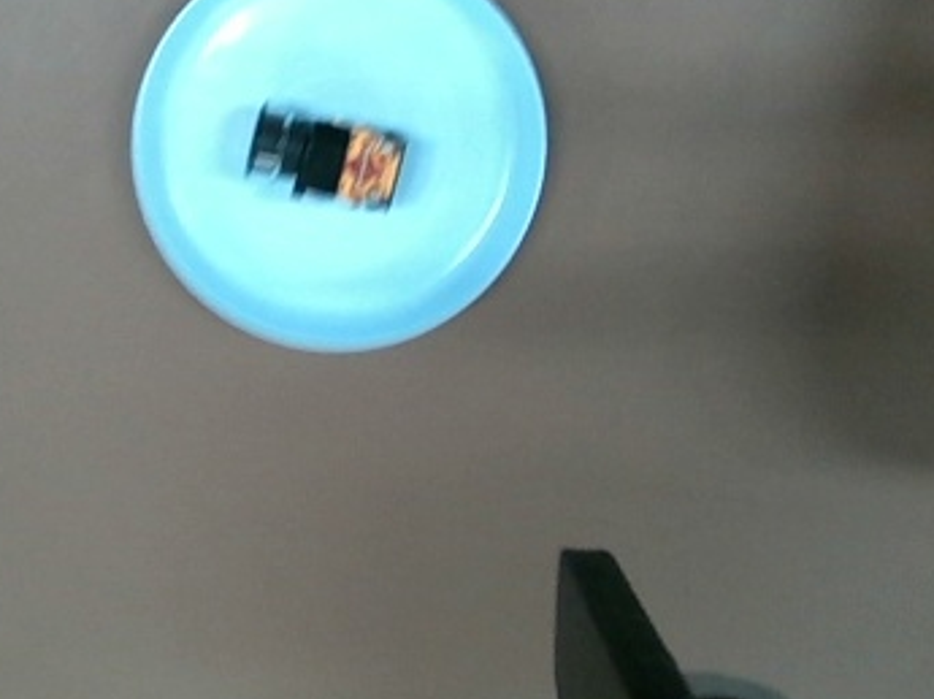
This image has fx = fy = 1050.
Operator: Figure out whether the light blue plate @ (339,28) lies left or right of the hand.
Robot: Right
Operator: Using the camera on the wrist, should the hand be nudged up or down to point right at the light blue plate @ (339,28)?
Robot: Up
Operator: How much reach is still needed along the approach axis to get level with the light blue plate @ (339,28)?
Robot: 0.319 m
